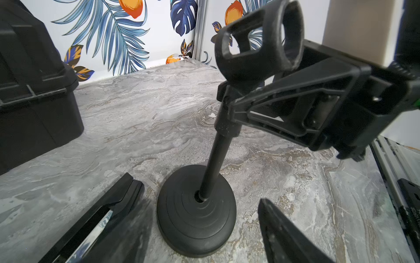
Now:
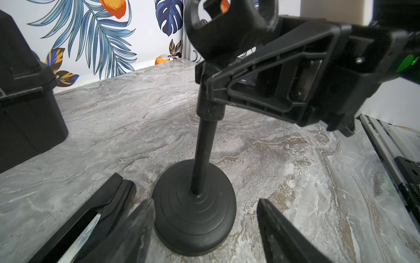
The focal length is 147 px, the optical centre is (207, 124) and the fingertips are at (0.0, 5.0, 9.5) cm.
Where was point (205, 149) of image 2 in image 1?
[218, 160]
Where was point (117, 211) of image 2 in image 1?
[128, 209]
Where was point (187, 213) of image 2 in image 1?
[190, 217]
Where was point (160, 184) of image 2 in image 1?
[166, 186]
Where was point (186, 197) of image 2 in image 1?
[190, 202]
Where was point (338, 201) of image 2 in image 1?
[335, 218]
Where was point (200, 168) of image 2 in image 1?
[210, 177]
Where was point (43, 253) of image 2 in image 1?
[65, 241]
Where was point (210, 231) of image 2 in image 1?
[211, 237]
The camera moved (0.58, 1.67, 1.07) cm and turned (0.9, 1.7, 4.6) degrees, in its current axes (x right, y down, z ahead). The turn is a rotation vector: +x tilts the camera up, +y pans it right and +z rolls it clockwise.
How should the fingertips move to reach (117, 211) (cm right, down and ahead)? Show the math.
Match in image 1: (128, 209)
Lens distortion: small, but non-square pixels can throw off triangulation
Estimated depth ≈ 15.7 cm
Right of the camera ≈ -9.5 cm
Down from the camera ≈ 8.7 cm
From the fingertips = (right, down, depth) - fingertips = (-9.5, 8.7, 15.7) - (0.0, 5.0, 9.5) = (-9.5, 3.7, 6.2) cm
Between the fingers? no
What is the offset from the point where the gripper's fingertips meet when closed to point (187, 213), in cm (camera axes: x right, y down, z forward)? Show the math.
Match in image 1: (190, 217)
Lens distortion: small
Corrected for the turn = (190, 217) rotated by (-0.9, -1.7, -4.6) degrees = (193, 222)
Shift in y = 222 - 213 = 9 px, too small to triangulate
Estimated depth ≈ 17.7 cm
Right of the camera ≈ -2.4 cm
Down from the camera ≈ 10.0 cm
From the fingertips = (right, down, depth) - fingertips = (-2.4, 10.0, 17.7) - (0.0, 5.0, 9.5) = (-2.4, 5.0, 8.2) cm
Between the fingers? no
